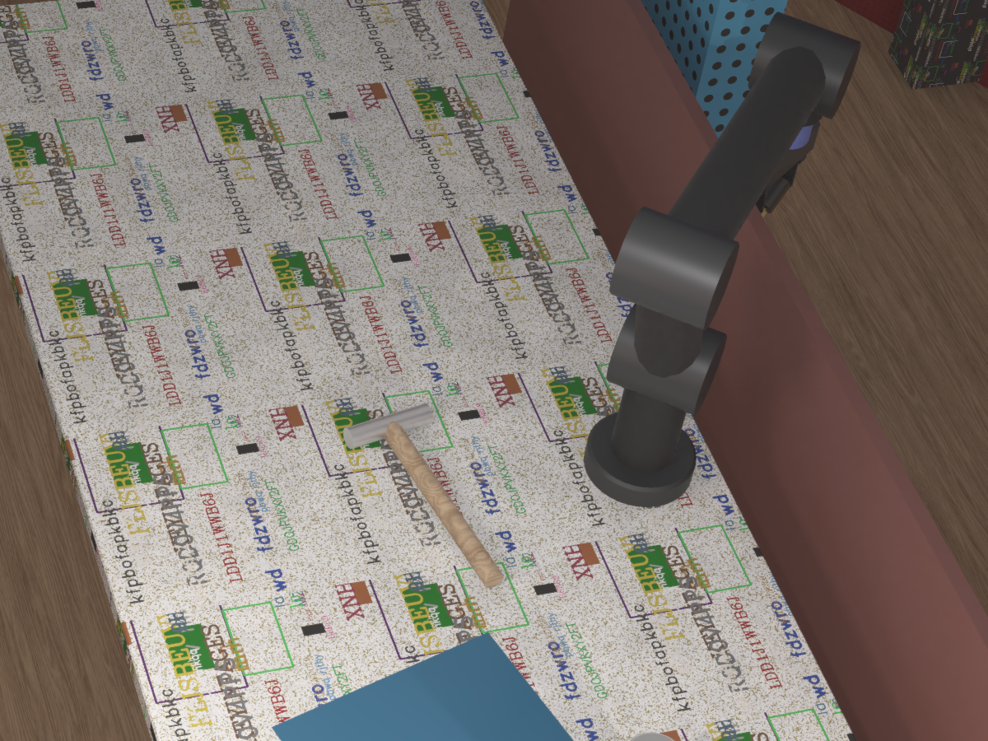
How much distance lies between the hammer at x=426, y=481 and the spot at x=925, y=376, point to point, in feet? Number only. 5.4
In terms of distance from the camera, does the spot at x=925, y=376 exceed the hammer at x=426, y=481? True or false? true
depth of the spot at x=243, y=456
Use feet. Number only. 11.0
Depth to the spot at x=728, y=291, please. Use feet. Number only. 11.8
